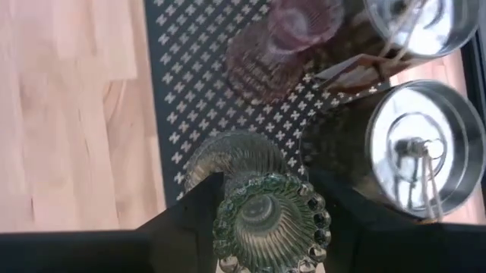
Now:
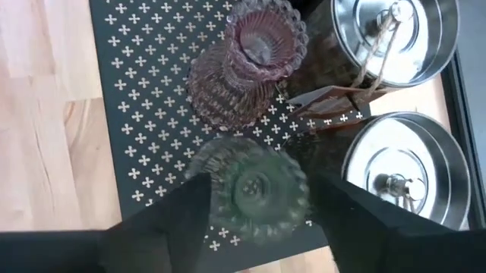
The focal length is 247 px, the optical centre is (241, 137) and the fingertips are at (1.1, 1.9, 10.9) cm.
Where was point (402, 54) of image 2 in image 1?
[427, 30]
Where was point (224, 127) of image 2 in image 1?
[255, 101]
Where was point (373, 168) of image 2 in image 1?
[394, 134]
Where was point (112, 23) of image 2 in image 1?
[160, 5]
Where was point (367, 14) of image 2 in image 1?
out of view
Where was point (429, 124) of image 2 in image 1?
[444, 90]
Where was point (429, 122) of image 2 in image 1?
[444, 88]
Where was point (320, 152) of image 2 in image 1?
[343, 125]
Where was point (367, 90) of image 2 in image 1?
[392, 60]
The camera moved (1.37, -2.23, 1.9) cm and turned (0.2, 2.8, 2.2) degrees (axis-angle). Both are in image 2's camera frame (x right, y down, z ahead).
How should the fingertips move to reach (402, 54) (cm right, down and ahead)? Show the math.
In image 1: (427, 30)
Lens distortion: small
With the camera's turn undone = (427, 30) rotated by (-0.2, -2.8, -2.2) degrees = (404, 28)
Parallax in y = 28 − 54 = -26 px
Pixels from centre = 28 − 137 = -109 px
Depth = (focal length × move down − pixels from centre × move ahead) / parallax = (247 × (-2.23) − (-109) × 1.9) / (-26) = (-550.81 − (-207.1)) / (-26) = -343.71 / (-26) = 13.2 cm
Right of the camera ≈ 8.8 cm
Down from the camera ≈ -4.5 cm
From the fingertips = (right, down, depth) − fingertips = (8.8, -4.5, 13.2) − (1.1, 1.9, 10.9) = (7.7, -6.4, 2.3) cm
Is that point where the fingertips would close? no
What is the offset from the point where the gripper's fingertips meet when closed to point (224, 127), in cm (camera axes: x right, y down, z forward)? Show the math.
In image 1: (255, 101)
Lens distortion: small
With the camera's turn undone = (255, 101) rotated by (-0.2, -2.8, -2.2) degrees = (242, 102)
Parallax in y = 102 − 127 = -25 px
Pixels from centre = 102 − 137 = -35 px
Depth = (focal length × move down − pixels from centre × move ahead) / parallax = (247 × (-2.23) − (-35) × 1.9) / (-25) = (-550.81 − (-66.5)) / (-25) = -484.31 / (-25) = 19.4 cm
Right of the camera = (x − centre x) × depth / focal length = (224 − 241) × 19.4 / 247 = -1.3 cm
Down from the camera = (y − centre y) × depth / focal length = (127 − 137) × 19.4 / 247 = -0.8 cm
From the fingertips = (right, down, depth) − fingertips = (-1.3, -0.8, 19.4) − (1.1, 1.9, 10.9) = (-2.4, -2.7, 8.5) cm
Is that point where the fingertips would close? no
